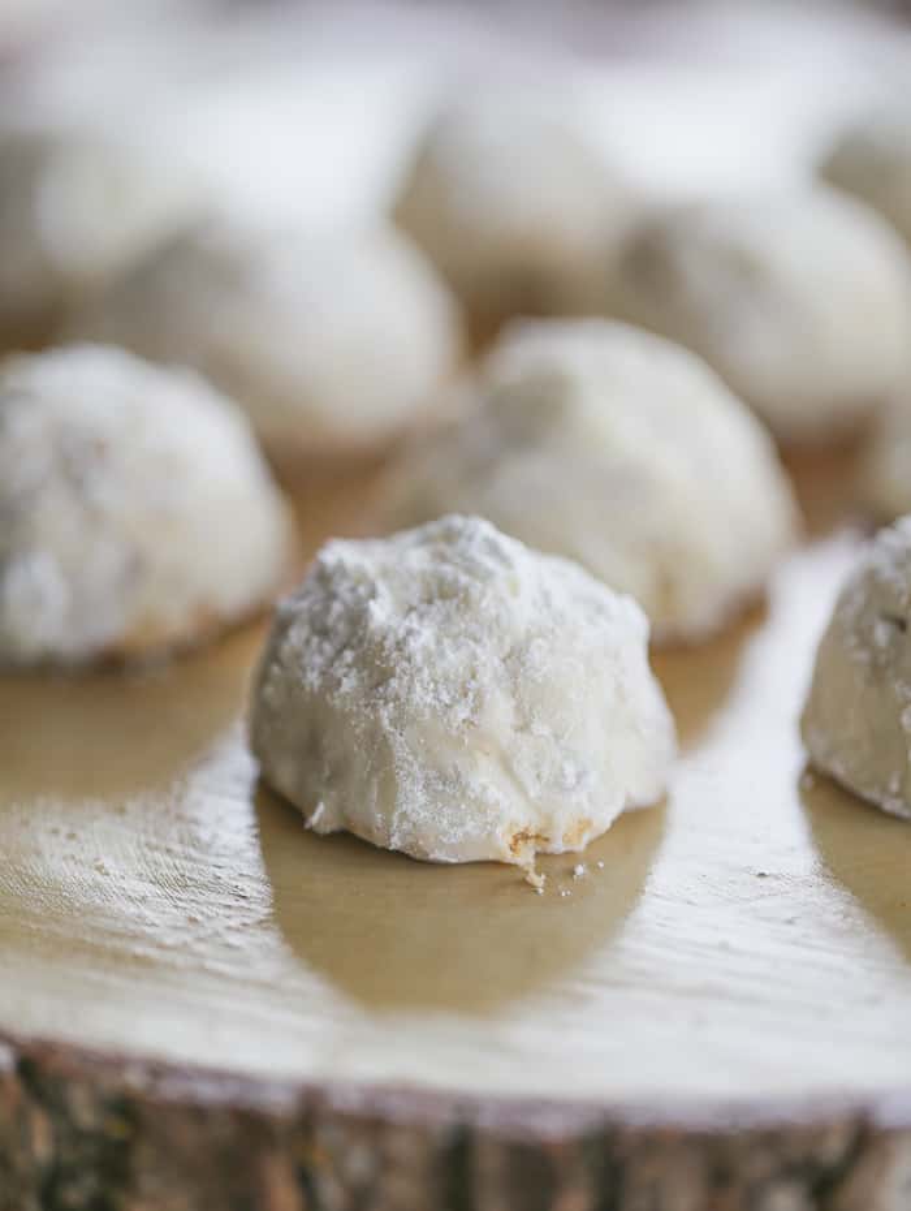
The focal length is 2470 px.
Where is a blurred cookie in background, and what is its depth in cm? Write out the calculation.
Pixel: (612, 468)
Edges: (456, 421), (791, 538)
Apparent size = sqrt((791 - 456)**2 + (538 - 421)**2) = 355 px
True size ~ 3.7 cm
Distance = focal length * true size / apparent size = 2470 * 3.7 / 355 = 25.7 cm
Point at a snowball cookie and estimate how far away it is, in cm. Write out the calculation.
Pixel: (458, 697)
Edges: (259, 669), (673, 732)
Apparent size = sqrt((673 - 259)**2 + (732 - 669)**2) = 419 px
True size ~ 3.5 cm
Distance = focal length * true size / apparent size = 2470 * 3.5 / 419 = 20.6 cm
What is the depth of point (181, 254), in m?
0.30
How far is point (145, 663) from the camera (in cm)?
24.7
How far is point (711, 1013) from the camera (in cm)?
18.7
